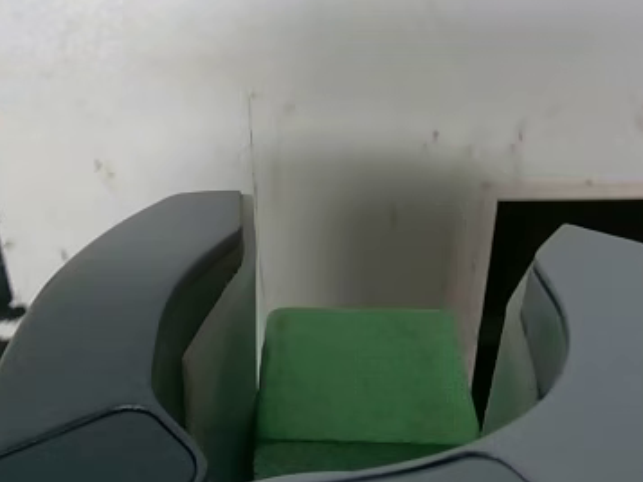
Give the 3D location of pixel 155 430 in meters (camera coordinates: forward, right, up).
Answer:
(0.070, -0.017, -0.020)

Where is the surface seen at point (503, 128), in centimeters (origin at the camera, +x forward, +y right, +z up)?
(22.3, 5.4, 3.4)

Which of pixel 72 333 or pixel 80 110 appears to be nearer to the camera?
pixel 72 333

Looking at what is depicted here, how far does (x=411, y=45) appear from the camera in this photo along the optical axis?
0.692 ft

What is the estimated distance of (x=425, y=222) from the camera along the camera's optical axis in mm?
236

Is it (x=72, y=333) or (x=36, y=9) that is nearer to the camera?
(x=72, y=333)

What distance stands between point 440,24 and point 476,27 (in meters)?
0.010

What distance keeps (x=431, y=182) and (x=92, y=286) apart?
0.510ft

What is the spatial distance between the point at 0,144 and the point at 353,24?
117 mm

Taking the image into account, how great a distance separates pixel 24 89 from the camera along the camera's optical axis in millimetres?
212

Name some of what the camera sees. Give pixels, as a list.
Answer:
- green cube [362,389]

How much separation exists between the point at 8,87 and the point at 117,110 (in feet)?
0.115

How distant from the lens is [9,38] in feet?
0.673

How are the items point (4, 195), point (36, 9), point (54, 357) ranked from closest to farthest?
point (54, 357)
point (36, 9)
point (4, 195)

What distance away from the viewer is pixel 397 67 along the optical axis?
214 mm

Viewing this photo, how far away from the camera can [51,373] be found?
0.254 feet

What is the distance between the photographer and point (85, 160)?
0.223 m

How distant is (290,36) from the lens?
0.684 feet
